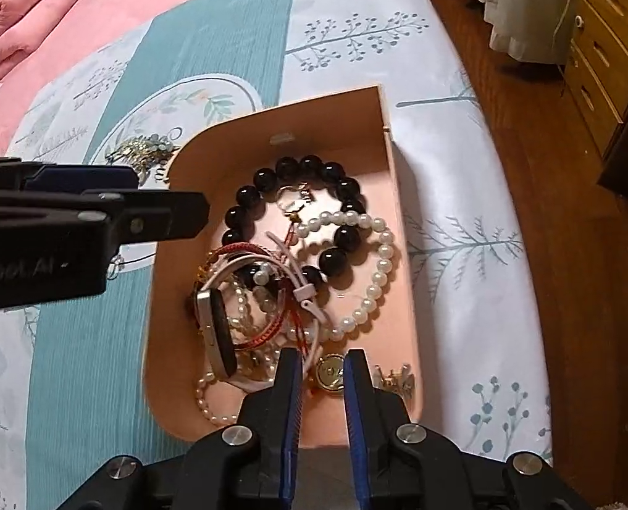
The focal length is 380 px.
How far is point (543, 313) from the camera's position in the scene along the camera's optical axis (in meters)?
0.742

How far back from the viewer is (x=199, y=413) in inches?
7.44

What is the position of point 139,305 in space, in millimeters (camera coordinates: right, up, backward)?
(-121, -34, -242)

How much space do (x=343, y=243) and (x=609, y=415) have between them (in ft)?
2.760

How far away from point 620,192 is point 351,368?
1.096m

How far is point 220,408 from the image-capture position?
19.3 cm

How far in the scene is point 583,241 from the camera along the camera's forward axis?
0.774 metres

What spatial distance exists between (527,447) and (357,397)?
0.117 meters

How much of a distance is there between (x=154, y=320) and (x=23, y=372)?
213 millimetres

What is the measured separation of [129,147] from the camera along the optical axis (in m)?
0.313

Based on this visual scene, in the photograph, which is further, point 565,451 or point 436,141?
point 565,451

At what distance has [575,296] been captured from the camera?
2.406 ft

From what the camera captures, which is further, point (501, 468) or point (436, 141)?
point (436, 141)

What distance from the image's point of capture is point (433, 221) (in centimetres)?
20.4

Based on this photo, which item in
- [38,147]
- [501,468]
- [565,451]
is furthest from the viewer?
[565,451]

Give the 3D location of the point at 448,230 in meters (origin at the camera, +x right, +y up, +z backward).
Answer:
(0.074, 0.014, -0.199)

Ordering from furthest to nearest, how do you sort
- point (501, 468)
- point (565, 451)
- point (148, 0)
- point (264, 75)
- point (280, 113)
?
point (148, 0), point (565, 451), point (264, 75), point (280, 113), point (501, 468)

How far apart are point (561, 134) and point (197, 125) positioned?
1040 mm

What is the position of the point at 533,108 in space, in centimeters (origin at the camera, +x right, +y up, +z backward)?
(66.3, 45.1, -95.1)

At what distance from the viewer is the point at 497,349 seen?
16.7 centimetres

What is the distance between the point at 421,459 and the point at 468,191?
17.1cm

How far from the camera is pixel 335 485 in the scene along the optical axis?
16.2 cm

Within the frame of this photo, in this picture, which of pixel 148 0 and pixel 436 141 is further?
pixel 148 0
